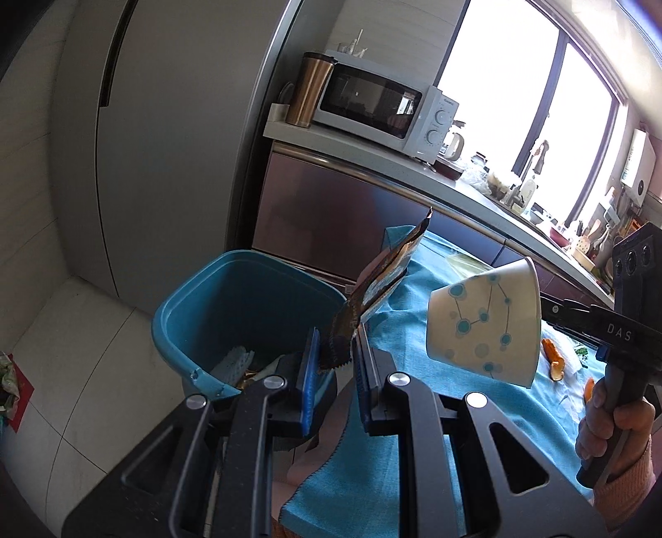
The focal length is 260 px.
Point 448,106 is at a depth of 63 cm.
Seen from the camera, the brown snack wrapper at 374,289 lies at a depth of 12 cm.
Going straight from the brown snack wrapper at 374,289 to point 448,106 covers 80 cm.
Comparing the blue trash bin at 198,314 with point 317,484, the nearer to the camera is point 317,484.
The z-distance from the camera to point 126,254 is 66 cm.
